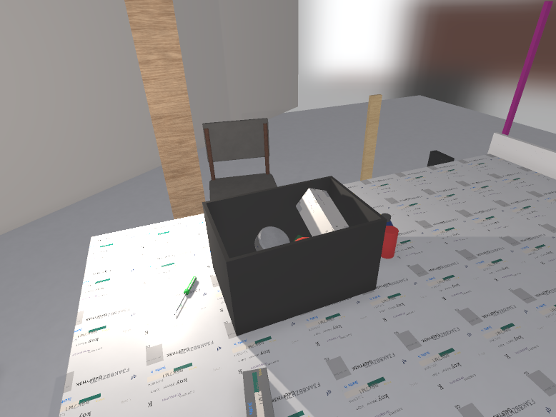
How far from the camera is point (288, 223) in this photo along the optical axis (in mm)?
992

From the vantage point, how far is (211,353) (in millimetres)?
731

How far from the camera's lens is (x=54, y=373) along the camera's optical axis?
5.235 feet

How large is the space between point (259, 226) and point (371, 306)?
36.9 centimetres

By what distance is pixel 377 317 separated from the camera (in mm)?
802

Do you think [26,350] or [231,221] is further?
[26,350]

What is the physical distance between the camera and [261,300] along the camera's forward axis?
74.4 centimetres

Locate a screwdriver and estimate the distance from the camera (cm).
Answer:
[188,289], 88.4 cm

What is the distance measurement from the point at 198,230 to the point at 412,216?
752 mm

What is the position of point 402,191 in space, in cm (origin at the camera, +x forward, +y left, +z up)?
(134.6, -50.3, 7.0)

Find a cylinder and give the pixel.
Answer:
(389,242)

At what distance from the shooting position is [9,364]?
1643mm

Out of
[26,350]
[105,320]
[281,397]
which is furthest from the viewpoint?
[26,350]

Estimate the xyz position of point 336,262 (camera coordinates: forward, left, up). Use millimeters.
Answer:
(776, -137, -126)

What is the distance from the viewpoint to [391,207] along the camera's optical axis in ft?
4.07

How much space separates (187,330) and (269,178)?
5.233ft

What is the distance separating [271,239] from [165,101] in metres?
1.46

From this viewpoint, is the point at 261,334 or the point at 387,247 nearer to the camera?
the point at 261,334

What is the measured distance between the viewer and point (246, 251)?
0.98m
